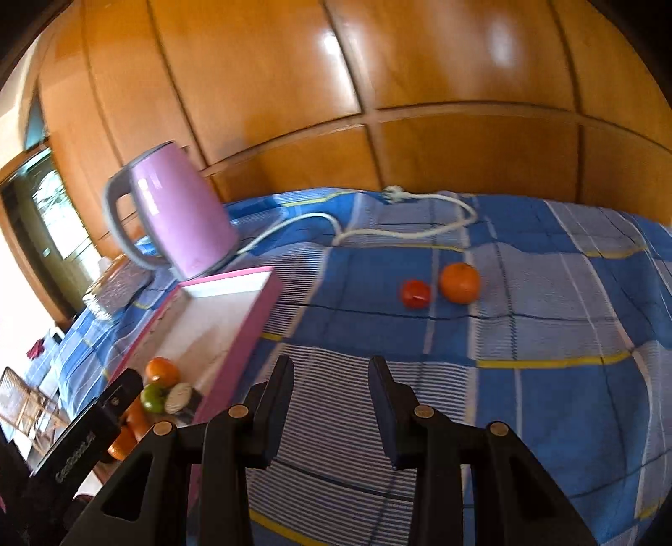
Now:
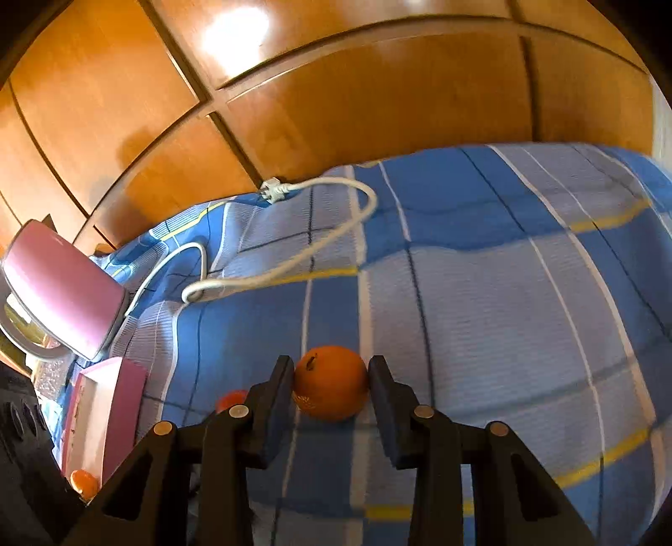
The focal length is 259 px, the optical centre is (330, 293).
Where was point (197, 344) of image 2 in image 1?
[346, 271]
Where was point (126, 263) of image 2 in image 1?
[235, 216]
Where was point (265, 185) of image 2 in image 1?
[389, 189]
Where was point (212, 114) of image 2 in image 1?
[364, 125]
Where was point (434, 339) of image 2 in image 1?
[509, 282]
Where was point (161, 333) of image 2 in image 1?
[305, 261]
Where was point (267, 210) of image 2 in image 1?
[393, 206]
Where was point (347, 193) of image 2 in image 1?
[455, 208]
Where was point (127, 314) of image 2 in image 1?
[242, 252]
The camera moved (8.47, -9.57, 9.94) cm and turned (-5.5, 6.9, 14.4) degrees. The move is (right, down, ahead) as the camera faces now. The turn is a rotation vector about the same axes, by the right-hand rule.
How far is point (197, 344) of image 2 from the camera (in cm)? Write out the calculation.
Same point in image 1: (346, 271)
Lens distortion: too large to triangulate
Estimated depth ≈ 19.3 cm
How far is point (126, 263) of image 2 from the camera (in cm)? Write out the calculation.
Same point in image 1: (235, 216)
Lens distortion: too large to triangulate
Estimated depth ≈ 39.5 cm
